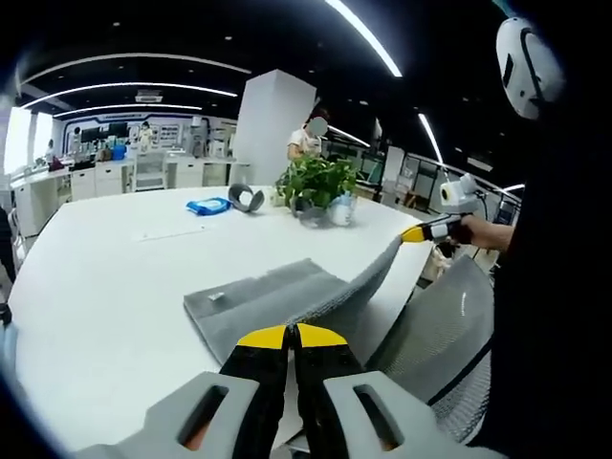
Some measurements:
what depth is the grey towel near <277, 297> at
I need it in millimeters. 387 mm
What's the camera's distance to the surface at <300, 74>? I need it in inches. 121.3 in
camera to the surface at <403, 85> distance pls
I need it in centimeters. 244.5 cm
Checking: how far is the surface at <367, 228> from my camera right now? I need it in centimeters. 97.6 cm
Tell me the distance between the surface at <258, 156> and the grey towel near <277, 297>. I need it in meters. 3.377 m
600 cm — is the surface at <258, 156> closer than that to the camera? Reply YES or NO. YES
